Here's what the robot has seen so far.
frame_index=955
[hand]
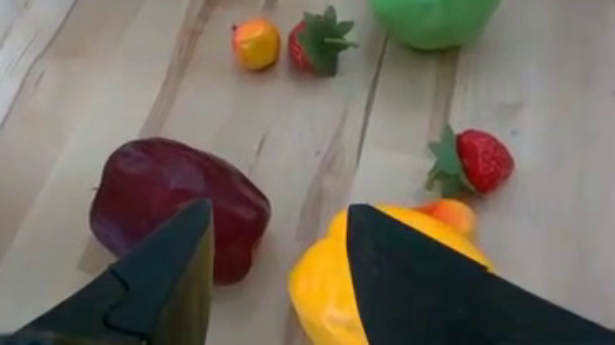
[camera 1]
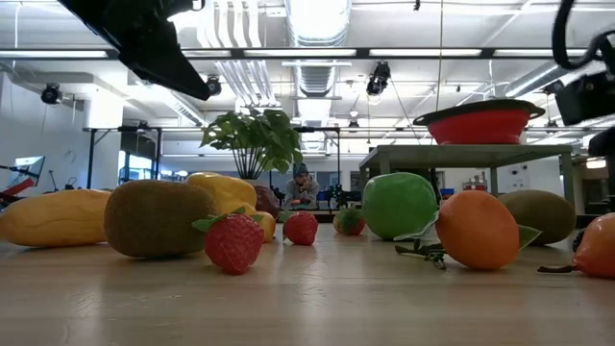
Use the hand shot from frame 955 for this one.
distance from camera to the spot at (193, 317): 82 millimetres
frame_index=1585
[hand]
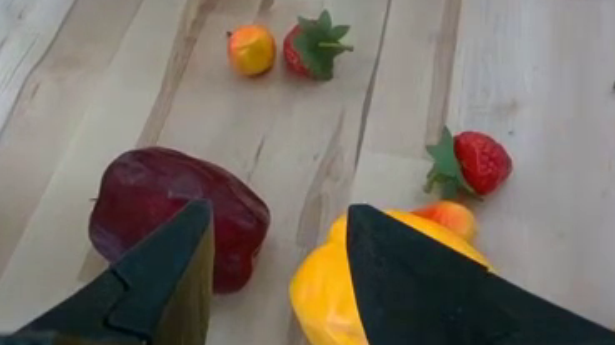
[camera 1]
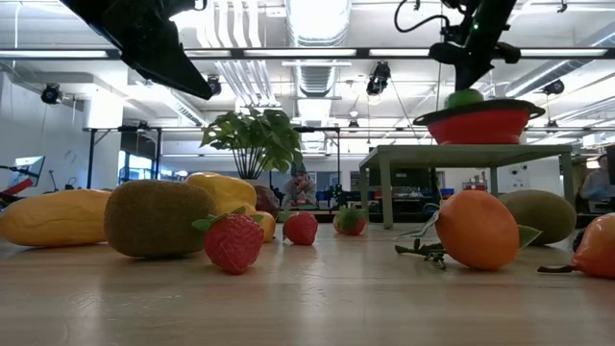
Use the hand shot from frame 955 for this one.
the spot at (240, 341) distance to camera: 262 millimetres
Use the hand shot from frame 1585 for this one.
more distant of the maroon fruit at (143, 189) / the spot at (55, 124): the spot at (55, 124)
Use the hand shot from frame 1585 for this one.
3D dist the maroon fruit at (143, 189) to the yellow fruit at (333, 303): 95 millimetres
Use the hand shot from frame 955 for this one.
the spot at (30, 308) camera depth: 271 millimetres
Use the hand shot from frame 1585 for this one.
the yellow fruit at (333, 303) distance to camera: 209 millimetres
